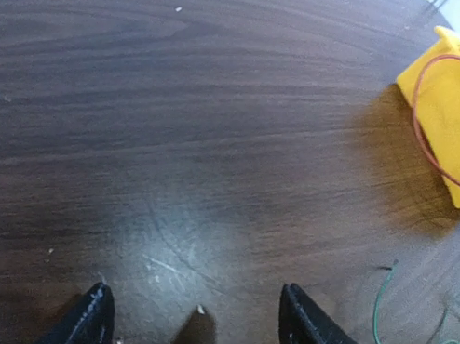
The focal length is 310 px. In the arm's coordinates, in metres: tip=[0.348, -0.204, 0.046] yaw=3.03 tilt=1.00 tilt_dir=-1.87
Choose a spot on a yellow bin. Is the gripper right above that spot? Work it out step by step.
Yellow bin: at (451, 89)
Spot straight below the gripper: (171, 303)
Gap right in the image ~ 0.235 m
Gap up in the image ~ 0.147 m
Image right, in the arm's axes = (cos(yaw), sin(yaw)) = (cos(3.03), sin(3.03)) = (-0.994, 0.111)
Image up, in the arm's axes = (-sin(yaw), cos(yaw)) = (-0.111, -0.994)
Move = gap right * image right + gap up * image up = 0.235 * (-0.994, 0.111) + 0.147 * (-0.111, -0.994) = (-0.250, -0.120) m
Target = tip + move = (0.348, -0.204) + (-0.250, -0.120) = (0.098, -0.324) m
Distance to move = sqrt((-0.250)**2 + (-0.120)**2) = 0.277 m
Lined up (within 0.02 m)? 0.277 >= 0.02, so no
